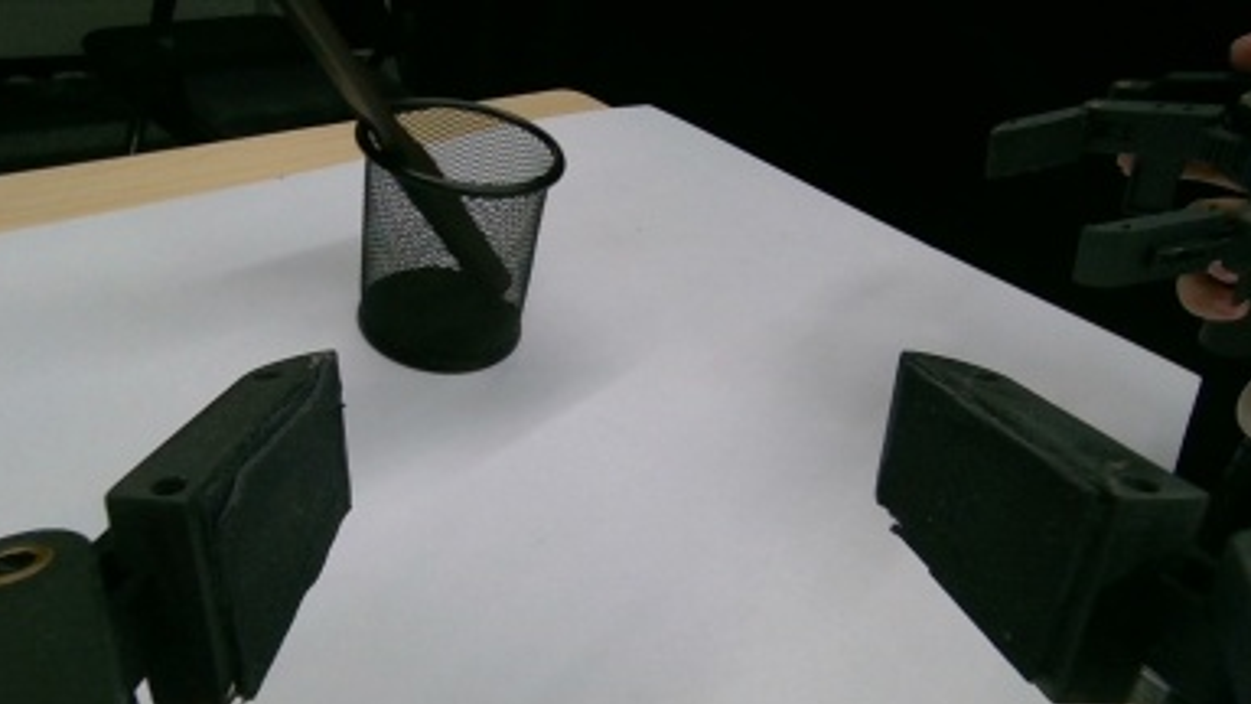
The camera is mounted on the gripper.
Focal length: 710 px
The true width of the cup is 7.6 centimetres.
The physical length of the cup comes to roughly 12.7 centimetres.
